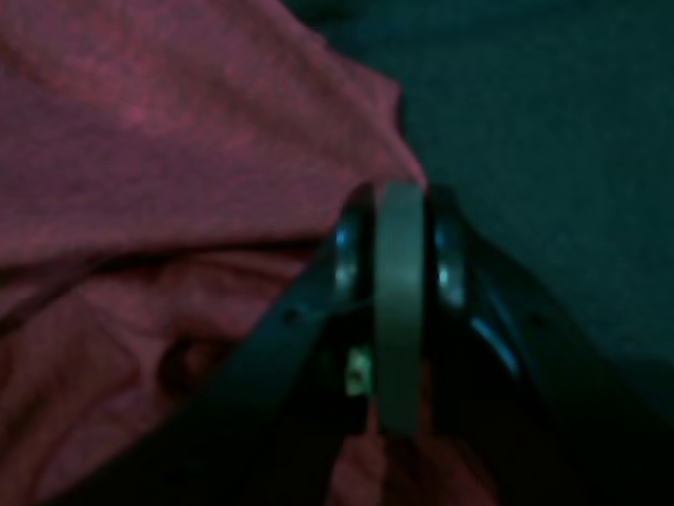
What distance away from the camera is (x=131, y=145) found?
5.88 inches

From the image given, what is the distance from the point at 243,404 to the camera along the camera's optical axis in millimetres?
68

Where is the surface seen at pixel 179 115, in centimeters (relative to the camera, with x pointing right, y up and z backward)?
(-3.7, 3.3, -14.7)

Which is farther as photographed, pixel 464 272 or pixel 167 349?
pixel 167 349

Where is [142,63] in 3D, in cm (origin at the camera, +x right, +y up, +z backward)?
(-4.7, 4.6, -15.0)

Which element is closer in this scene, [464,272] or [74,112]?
[464,272]

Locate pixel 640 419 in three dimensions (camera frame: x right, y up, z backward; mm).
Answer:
(34, -18, -59)

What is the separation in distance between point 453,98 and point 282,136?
4.5 centimetres

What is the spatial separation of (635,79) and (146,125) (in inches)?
4.78

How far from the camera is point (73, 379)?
149 mm

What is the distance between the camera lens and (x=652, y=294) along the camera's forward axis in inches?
5.19

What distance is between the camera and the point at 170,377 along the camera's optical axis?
0.468 feet

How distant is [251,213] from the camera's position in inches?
5.42

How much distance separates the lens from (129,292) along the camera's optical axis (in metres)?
0.146

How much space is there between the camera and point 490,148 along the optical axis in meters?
0.144

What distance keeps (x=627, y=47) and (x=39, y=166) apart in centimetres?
14.9

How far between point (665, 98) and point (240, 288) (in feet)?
0.374

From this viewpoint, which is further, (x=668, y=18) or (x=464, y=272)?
(x=668, y=18)

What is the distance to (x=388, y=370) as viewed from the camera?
93 millimetres

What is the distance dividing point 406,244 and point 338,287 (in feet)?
0.046
